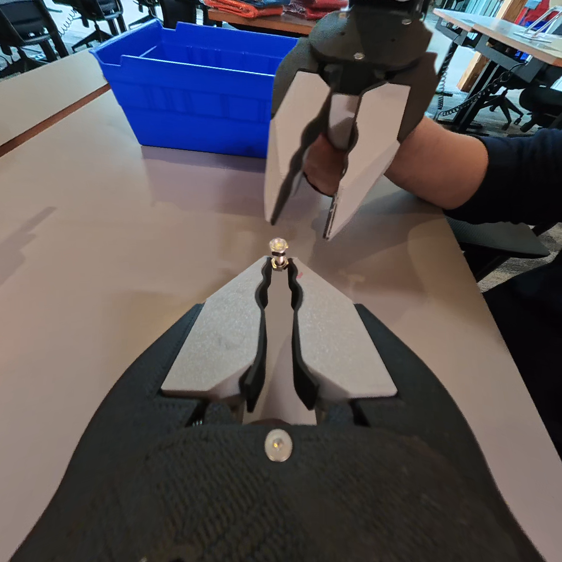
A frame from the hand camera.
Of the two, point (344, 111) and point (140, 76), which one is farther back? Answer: point (140, 76)
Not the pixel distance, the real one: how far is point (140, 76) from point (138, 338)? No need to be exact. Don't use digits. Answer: thirty centimetres
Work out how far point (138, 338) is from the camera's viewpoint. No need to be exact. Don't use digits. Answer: eighteen centimetres
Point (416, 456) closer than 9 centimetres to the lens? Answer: yes
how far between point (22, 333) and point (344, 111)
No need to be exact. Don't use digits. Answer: twenty-nine centimetres
